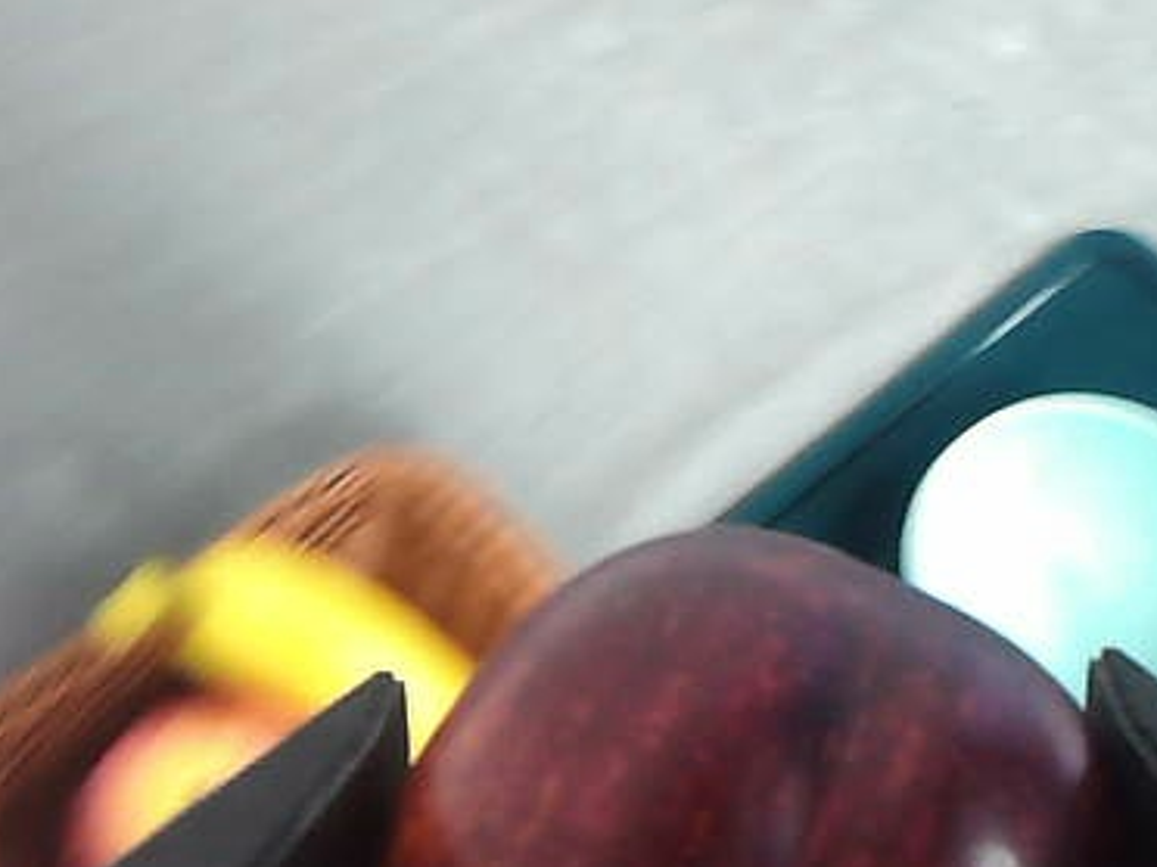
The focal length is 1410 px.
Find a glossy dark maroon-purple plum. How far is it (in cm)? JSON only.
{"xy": [760, 831], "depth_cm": 9.2}
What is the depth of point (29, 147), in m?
0.535
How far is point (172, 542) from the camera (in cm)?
47.4
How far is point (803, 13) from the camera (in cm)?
60.6
